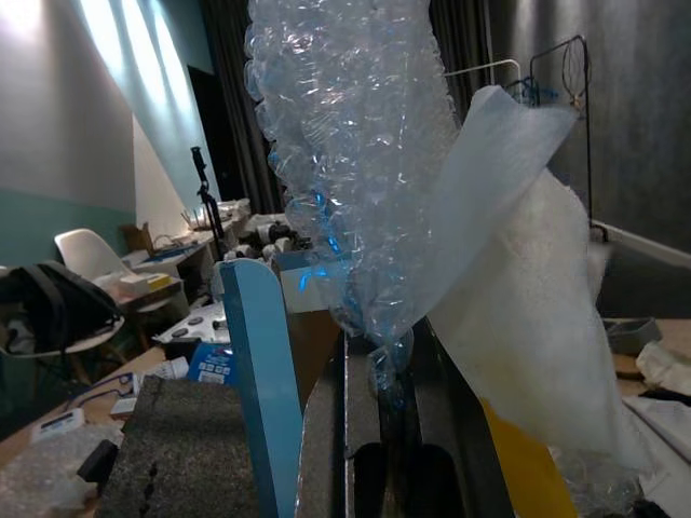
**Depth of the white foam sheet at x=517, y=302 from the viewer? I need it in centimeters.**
10.7

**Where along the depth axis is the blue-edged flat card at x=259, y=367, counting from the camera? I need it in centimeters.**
11.3

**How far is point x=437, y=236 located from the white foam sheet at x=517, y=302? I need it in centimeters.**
3.5

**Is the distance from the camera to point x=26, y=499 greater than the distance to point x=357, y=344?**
yes

